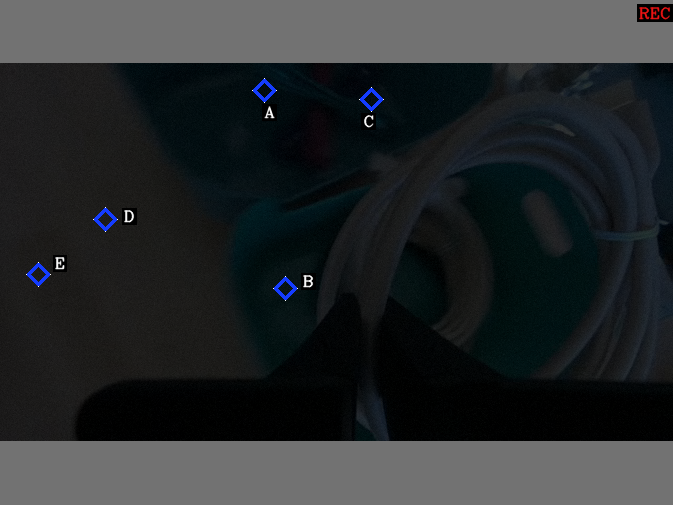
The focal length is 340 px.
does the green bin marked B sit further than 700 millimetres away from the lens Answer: No
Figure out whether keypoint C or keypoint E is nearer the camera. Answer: keypoint E
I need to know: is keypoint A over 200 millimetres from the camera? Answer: Yes
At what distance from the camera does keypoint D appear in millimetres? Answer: 277
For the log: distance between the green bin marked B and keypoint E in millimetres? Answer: 186
